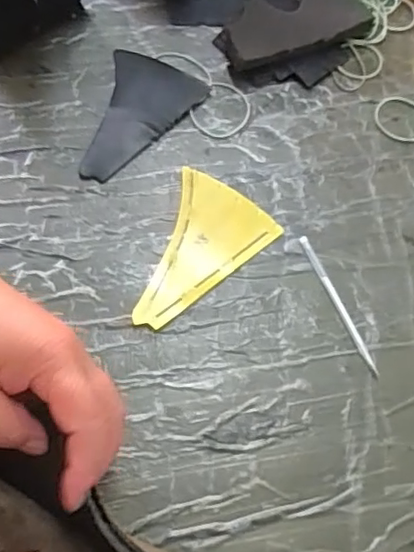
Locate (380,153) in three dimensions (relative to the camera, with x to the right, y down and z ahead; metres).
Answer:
(0.138, -0.098, 0.466)

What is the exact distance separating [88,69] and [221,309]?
0.230m

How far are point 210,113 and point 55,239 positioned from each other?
16.0 centimetres

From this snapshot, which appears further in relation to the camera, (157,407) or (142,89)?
(142,89)

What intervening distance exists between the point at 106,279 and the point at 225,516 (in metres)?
0.170

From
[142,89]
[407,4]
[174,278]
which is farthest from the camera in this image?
[407,4]

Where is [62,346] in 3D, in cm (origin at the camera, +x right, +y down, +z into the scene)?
(-7.0, 3.3, 28.3)

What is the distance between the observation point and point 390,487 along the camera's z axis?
371 mm

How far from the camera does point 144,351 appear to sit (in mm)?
391

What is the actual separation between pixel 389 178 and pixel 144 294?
0.213 meters

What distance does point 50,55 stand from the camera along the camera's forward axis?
1.553 ft

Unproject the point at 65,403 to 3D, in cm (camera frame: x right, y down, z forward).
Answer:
(-6.7, 6.0, 27.9)

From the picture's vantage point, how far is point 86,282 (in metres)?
0.405

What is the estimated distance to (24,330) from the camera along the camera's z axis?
0.278 metres

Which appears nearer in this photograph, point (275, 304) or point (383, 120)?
point (275, 304)

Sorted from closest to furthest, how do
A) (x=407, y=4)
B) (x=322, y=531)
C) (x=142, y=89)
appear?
(x=322, y=531) < (x=142, y=89) < (x=407, y=4)

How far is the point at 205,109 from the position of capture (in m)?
0.466

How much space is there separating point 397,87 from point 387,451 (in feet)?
0.973

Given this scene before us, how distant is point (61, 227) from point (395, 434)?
266 mm

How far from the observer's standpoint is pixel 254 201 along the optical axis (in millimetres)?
439

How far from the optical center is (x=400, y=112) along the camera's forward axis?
0.479 metres

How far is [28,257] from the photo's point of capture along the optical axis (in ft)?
1.337

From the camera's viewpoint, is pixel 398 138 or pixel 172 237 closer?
pixel 172 237
